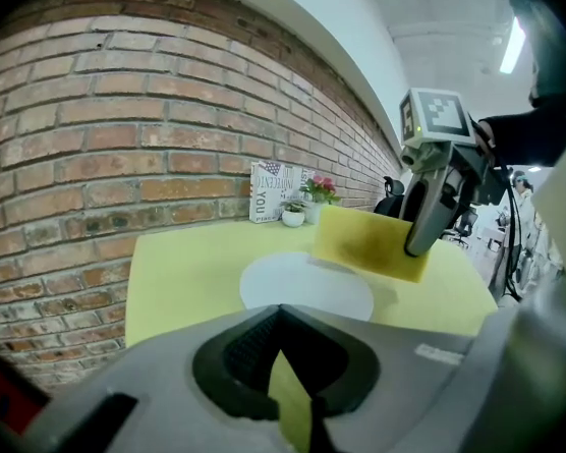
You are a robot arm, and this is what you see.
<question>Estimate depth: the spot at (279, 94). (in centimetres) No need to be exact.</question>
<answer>41</answer>
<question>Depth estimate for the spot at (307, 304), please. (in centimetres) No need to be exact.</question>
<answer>15</answer>
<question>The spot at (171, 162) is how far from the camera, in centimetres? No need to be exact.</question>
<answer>28</answer>
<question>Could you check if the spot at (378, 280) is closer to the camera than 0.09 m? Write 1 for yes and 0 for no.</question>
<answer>0</answer>
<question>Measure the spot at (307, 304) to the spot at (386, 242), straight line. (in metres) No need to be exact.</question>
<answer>0.12</answer>
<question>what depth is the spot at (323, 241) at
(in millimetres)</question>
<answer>198</answer>
